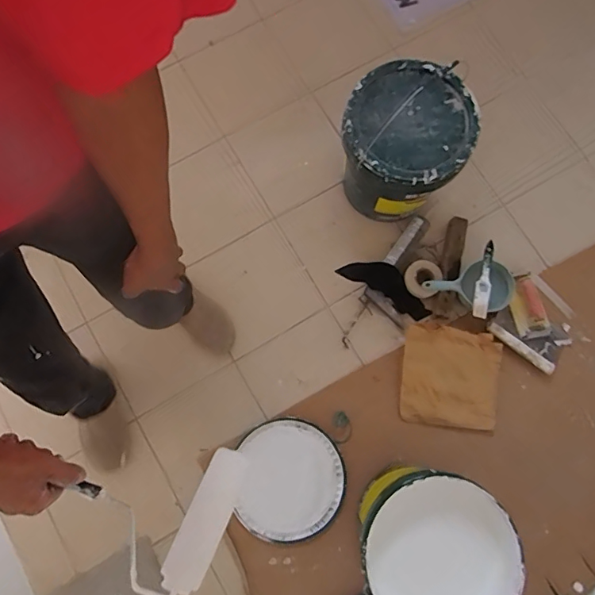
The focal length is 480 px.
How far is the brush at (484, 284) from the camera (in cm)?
127.5
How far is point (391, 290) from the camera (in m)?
1.336
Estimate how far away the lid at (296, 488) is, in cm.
126.7
